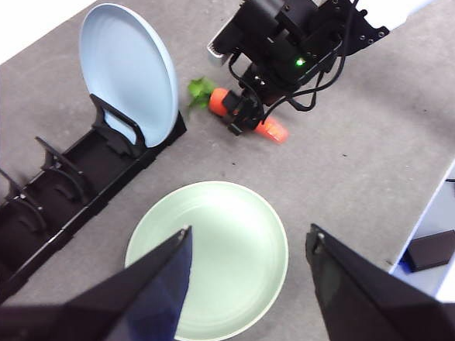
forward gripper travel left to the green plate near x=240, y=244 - 275 mm
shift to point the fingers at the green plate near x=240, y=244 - 13 mm left / 183 mm down
